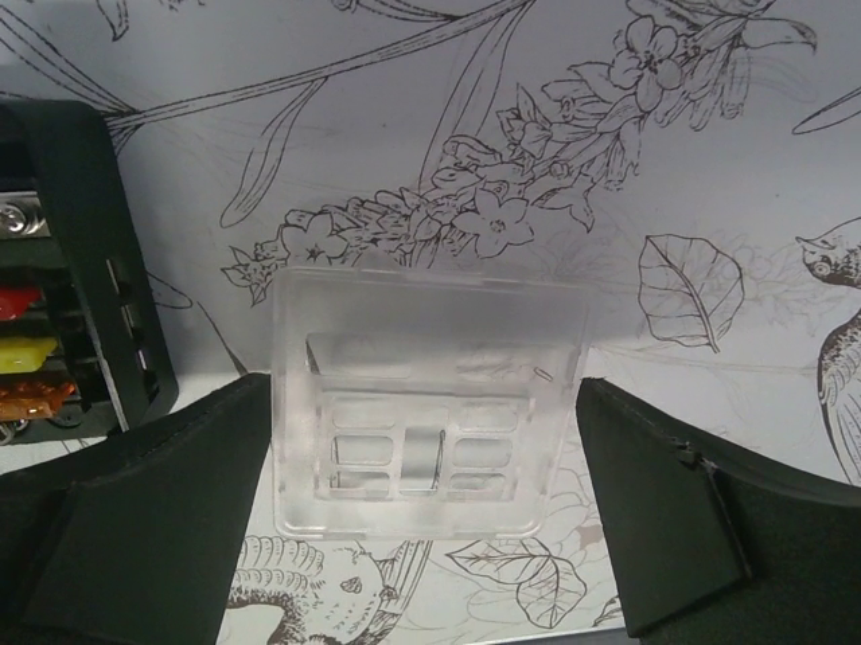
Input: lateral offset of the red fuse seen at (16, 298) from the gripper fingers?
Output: 8.4 cm to the left
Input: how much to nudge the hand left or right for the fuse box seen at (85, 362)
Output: 7.8 cm to the left
